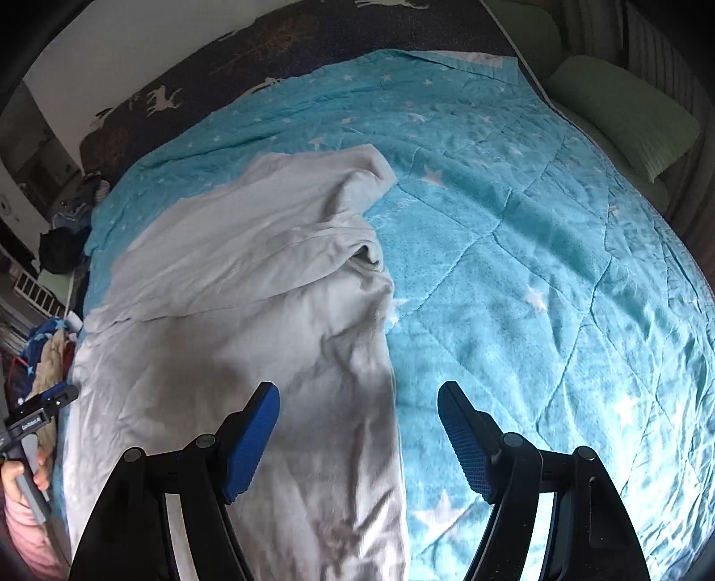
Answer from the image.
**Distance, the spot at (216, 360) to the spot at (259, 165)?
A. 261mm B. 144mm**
A.

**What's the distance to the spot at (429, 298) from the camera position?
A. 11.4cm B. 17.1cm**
B.

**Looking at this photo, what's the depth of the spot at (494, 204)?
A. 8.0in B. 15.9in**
A.

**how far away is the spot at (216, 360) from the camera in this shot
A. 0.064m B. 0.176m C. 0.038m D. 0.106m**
B.

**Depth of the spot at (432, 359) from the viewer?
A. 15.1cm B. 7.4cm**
A.

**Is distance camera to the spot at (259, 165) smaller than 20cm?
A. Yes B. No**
B.

